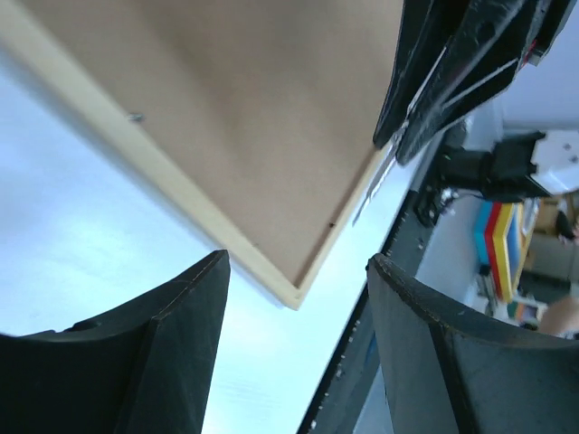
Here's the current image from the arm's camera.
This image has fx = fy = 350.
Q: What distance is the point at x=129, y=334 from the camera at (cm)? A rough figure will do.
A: That's 7 cm.
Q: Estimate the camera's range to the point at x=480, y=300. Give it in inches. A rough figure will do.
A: The point at x=480, y=300 sits about 37 in away.
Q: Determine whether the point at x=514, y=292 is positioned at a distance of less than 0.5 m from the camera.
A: No.
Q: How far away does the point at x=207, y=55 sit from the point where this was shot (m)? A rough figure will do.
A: About 0.21 m.
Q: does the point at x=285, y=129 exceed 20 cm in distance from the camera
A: Yes.
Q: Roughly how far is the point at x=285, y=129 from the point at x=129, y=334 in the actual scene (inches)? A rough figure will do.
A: Estimated: 9 in.
